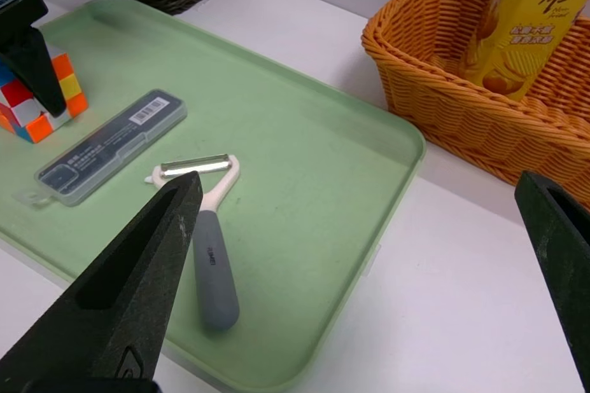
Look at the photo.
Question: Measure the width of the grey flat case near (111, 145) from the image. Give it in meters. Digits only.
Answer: 0.037

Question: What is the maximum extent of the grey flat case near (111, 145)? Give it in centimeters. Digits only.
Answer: 12.4

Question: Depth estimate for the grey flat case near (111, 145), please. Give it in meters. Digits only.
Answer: 0.312

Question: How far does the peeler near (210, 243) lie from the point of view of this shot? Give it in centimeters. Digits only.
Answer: 26.7

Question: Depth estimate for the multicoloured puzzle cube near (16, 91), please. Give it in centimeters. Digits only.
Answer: 28.9

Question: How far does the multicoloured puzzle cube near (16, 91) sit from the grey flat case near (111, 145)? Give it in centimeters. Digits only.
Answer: 7.0

